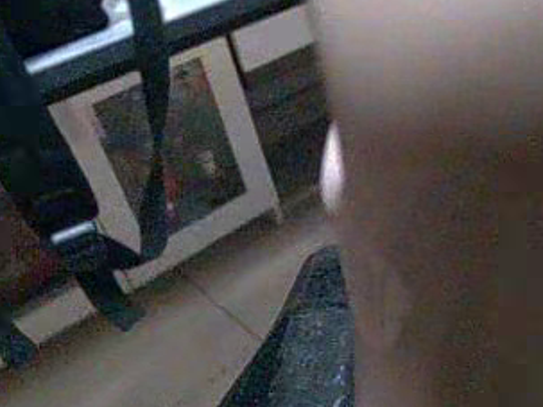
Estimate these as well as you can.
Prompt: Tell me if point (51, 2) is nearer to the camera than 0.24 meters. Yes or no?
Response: No

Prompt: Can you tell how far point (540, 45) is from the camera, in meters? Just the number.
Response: 0.04

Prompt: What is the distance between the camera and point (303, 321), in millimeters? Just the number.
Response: 70

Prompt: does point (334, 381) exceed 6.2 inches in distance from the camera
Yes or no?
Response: No

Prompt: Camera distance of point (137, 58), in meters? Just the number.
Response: 0.58

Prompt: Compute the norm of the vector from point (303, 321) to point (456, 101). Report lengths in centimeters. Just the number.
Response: 3

